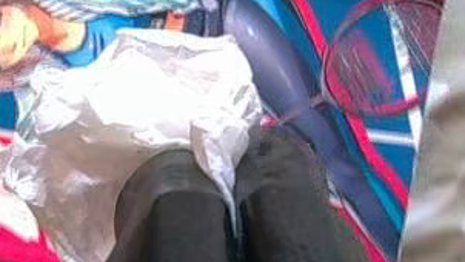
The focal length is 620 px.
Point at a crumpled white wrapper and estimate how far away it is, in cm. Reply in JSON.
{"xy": [117, 117], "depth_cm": 9.6}
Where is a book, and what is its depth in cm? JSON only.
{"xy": [364, 0], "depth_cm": 24.5}
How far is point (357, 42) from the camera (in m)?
0.245
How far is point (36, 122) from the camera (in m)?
0.106
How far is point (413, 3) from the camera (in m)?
0.244
